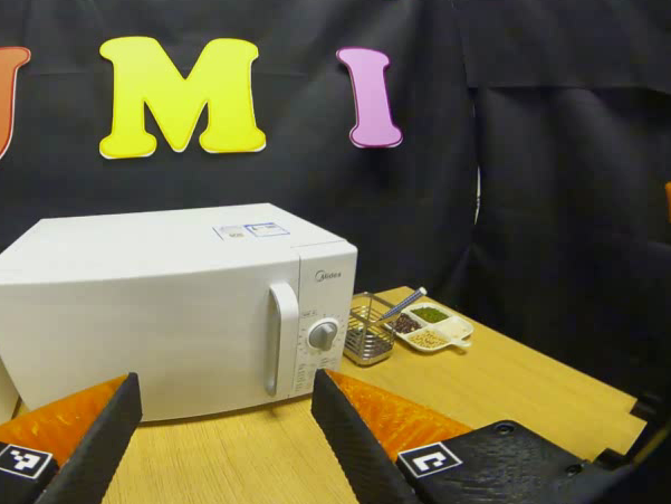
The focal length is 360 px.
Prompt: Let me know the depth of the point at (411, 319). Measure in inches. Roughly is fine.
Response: Around 26 inches.

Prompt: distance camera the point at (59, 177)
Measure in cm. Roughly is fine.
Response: Roughly 47 centimeters.

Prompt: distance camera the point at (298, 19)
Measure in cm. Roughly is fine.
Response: It's roughly 67 centimeters from the lens.

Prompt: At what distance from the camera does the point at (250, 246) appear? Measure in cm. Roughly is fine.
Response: About 35 centimeters.

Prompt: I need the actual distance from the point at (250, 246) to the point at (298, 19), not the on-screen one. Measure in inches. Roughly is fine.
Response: It comes to 27 inches.

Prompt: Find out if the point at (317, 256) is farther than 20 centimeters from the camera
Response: Yes

